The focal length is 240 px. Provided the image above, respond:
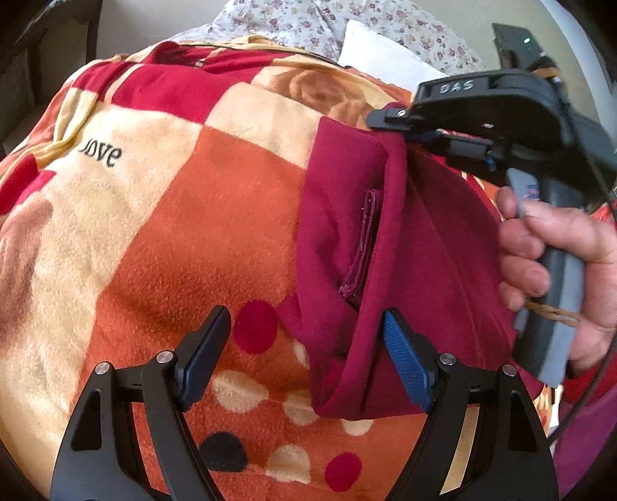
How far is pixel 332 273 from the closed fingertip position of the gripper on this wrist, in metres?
0.028

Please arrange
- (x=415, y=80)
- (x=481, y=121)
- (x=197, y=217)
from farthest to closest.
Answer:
1. (x=415, y=80)
2. (x=197, y=217)
3. (x=481, y=121)

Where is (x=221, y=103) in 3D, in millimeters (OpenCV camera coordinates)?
(-67, -119, 154)

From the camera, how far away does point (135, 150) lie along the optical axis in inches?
5.23

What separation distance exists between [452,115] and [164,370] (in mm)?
179

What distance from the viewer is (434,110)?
0.346 ft

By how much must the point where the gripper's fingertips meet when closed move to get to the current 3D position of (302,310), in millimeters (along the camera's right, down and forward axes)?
(-2, -2, 2)

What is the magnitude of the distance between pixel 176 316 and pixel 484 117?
0.646 feet

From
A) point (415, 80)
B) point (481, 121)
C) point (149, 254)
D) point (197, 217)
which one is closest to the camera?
point (481, 121)

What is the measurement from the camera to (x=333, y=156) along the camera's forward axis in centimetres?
15.2

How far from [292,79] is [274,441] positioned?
1.095ft

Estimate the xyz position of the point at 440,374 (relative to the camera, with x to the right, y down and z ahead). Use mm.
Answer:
(47, 42, 65)

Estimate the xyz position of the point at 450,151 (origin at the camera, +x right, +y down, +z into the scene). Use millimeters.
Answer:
(116, -81, 152)

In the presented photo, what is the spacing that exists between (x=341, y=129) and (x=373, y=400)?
0.586 ft

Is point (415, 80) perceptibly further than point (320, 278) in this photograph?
Yes

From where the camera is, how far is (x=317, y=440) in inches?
4.43

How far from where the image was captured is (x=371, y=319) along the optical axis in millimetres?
109

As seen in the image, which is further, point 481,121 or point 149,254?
point 149,254

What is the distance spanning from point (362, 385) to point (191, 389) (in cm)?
8.3

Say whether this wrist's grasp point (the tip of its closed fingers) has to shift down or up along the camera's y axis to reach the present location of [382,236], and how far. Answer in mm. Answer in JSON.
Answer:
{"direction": "up", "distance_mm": 43}

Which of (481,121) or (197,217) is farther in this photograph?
(197,217)

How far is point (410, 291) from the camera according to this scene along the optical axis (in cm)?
13.6

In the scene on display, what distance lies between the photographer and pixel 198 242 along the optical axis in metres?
0.135

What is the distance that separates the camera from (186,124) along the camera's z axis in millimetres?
149

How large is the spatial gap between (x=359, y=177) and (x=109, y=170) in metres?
0.178

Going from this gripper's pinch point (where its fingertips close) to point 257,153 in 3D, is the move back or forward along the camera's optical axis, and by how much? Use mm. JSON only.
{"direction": "forward", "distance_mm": 30}

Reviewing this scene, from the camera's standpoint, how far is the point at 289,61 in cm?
22.5
